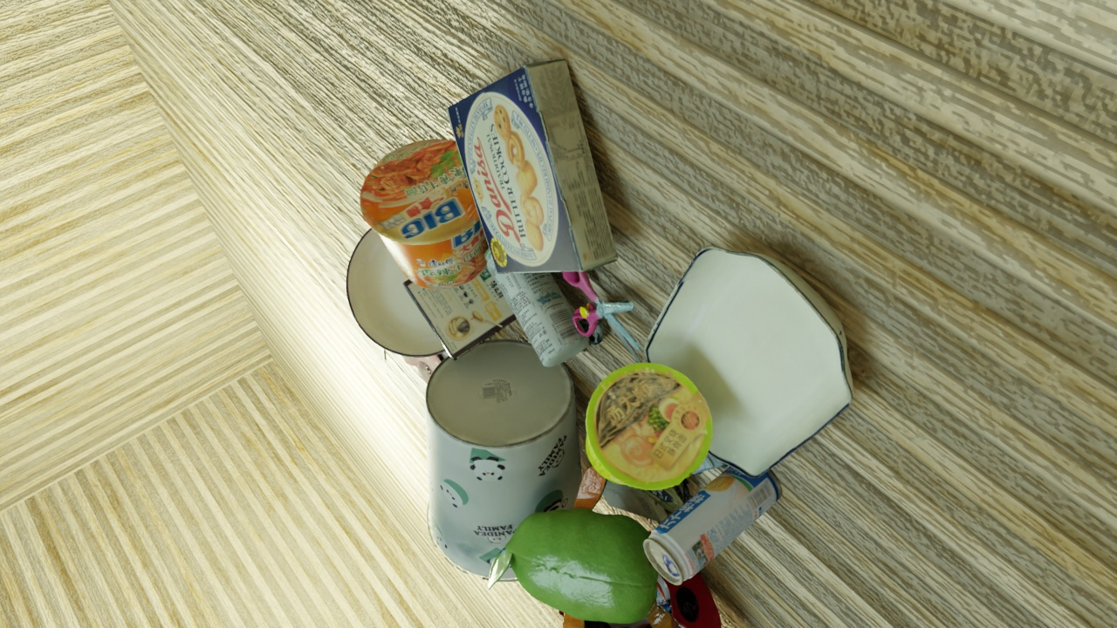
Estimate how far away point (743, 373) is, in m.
0.651
